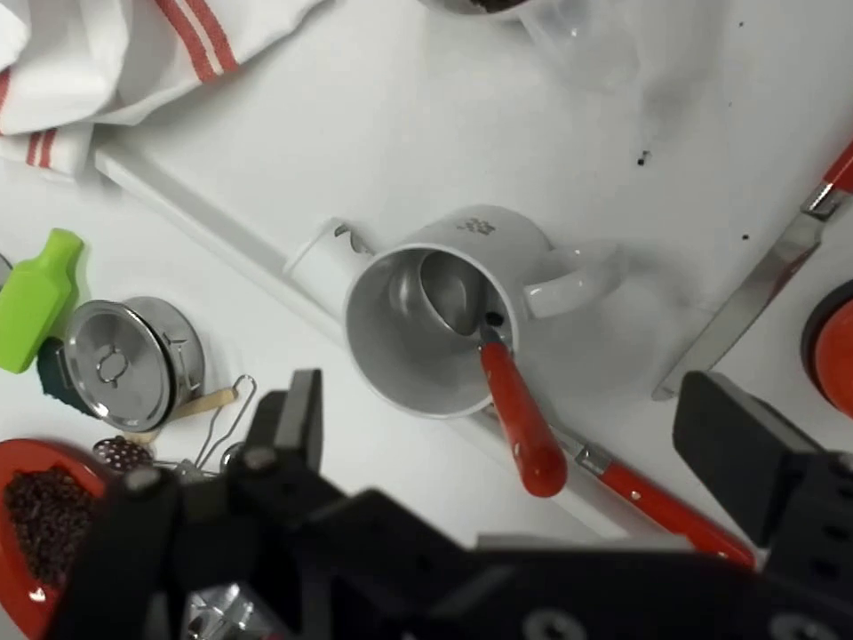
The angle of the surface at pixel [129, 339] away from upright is 88 deg.
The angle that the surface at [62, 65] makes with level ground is 16 deg.
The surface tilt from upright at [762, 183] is 90 deg.
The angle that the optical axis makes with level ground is 63 deg.
